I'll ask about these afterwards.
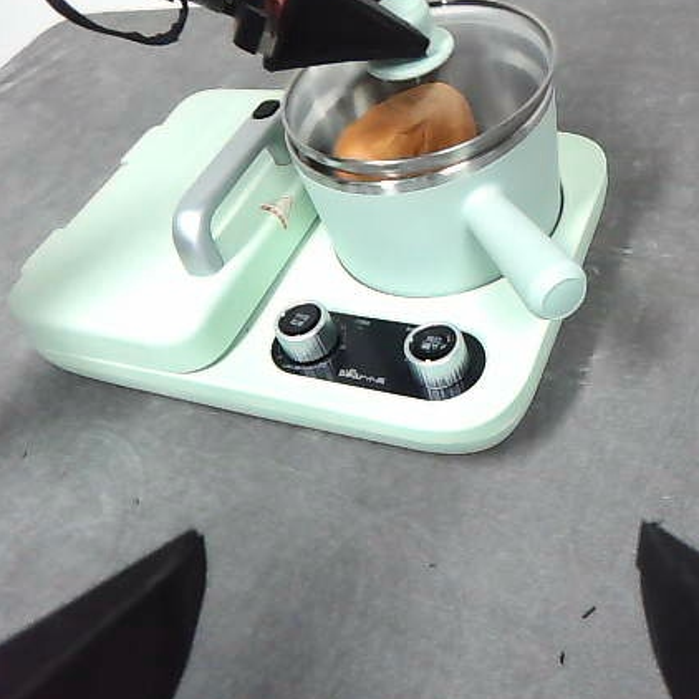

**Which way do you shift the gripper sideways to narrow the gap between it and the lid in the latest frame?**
Right.

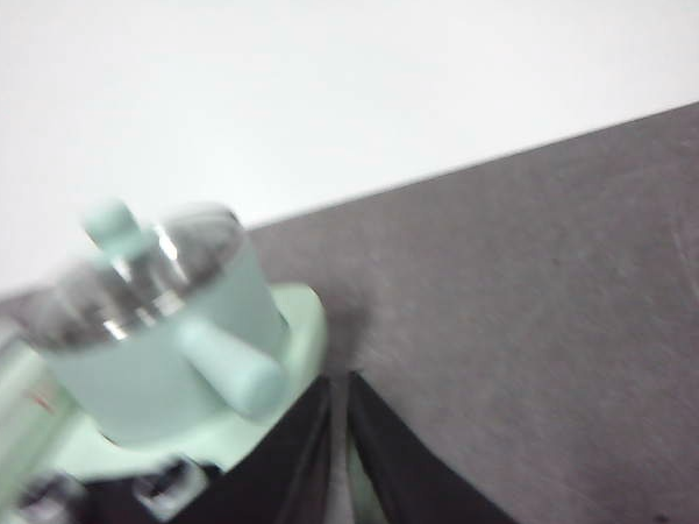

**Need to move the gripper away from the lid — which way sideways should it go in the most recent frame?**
Right.

